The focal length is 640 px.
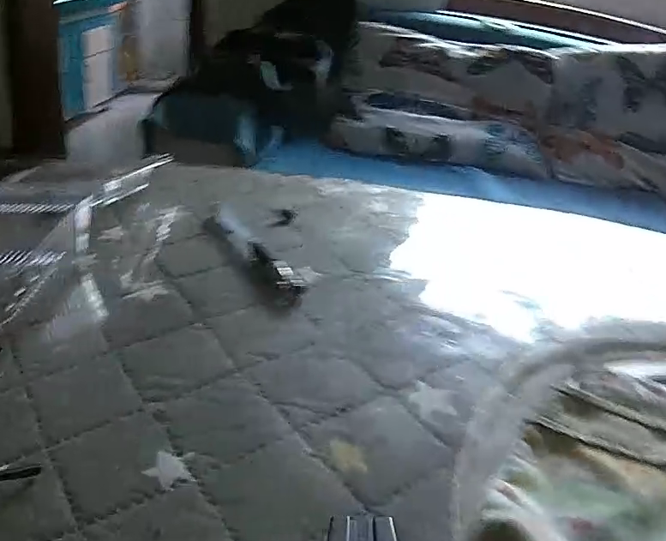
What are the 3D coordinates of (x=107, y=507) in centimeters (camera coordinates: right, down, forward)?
(-9.1, 9.1, 23.0)

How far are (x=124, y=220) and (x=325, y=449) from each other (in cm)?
27.4

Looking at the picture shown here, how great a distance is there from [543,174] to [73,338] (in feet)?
4.961

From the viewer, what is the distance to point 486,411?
29.6cm

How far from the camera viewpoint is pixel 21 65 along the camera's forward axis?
2.248m

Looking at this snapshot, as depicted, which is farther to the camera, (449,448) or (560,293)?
(560,293)

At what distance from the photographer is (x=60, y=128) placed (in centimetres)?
254.3

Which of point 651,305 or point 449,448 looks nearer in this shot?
point 449,448

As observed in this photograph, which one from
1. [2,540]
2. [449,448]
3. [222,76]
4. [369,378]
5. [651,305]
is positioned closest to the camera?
[2,540]

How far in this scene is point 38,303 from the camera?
361mm

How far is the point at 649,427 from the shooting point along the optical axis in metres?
0.289

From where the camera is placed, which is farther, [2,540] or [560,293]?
[560,293]

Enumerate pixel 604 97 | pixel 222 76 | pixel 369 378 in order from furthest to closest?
pixel 604 97, pixel 222 76, pixel 369 378

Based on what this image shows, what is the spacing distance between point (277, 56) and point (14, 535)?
1.370 m

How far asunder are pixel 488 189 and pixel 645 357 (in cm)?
119.3

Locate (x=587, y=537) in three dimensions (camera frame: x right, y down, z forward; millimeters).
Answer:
(103, 105, 226)

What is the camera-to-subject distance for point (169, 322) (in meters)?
0.348

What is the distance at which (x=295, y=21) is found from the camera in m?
1.748

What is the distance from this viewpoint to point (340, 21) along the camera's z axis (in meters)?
1.743

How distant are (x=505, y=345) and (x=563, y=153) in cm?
148.5

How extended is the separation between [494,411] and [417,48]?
5.353 ft

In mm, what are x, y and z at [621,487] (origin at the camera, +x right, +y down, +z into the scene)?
(129, 93, 251)

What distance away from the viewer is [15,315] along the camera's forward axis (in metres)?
0.347
